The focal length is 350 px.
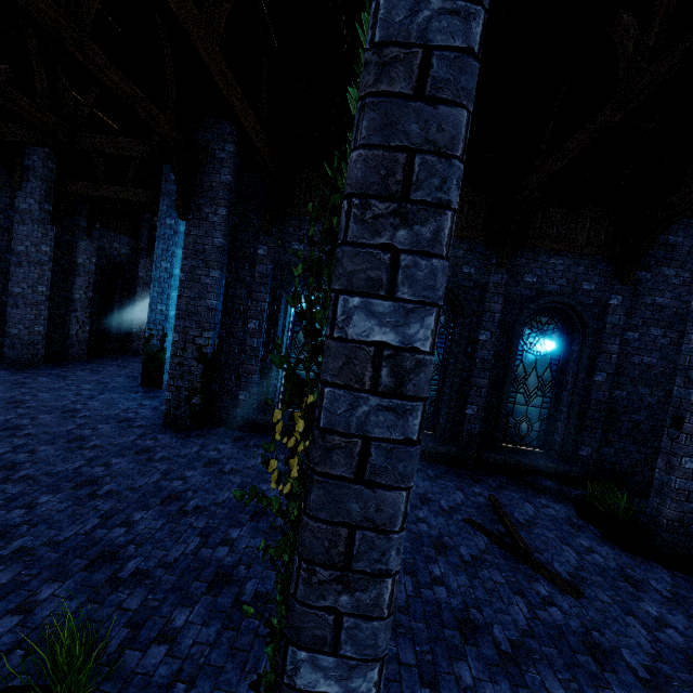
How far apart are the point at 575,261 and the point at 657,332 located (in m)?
2.72

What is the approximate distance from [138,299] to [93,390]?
28.3ft

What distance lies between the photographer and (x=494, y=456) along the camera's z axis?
8.71 m

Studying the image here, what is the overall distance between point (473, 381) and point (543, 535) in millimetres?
3635

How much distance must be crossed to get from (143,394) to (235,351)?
15.2ft

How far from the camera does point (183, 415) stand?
9.00m

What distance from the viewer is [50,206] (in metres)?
12.7

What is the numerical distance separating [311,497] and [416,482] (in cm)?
701

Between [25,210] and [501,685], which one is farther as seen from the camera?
[25,210]

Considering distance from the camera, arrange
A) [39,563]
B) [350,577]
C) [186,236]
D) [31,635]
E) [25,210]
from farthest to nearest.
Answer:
1. [25,210]
2. [186,236]
3. [39,563]
4. [31,635]
5. [350,577]

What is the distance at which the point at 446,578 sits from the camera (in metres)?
4.88

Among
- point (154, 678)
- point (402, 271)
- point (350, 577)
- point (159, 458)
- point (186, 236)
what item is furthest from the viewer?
point (186, 236)

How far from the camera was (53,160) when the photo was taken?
12578 millimetres

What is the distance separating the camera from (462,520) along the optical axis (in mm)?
6508

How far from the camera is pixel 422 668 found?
352cm

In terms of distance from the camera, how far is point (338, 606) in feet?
4.99

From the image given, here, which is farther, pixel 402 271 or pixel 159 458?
pixel 159 458

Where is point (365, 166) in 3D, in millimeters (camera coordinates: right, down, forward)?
(77, -732, 1407)

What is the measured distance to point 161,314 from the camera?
12180 mm

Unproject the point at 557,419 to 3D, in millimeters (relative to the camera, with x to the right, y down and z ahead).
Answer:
(5603, 1945, 9219)

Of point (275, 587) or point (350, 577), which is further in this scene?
point (275, 587)

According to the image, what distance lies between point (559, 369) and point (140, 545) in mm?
9818

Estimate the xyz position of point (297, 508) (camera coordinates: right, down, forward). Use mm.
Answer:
(-216, 711, 1521)
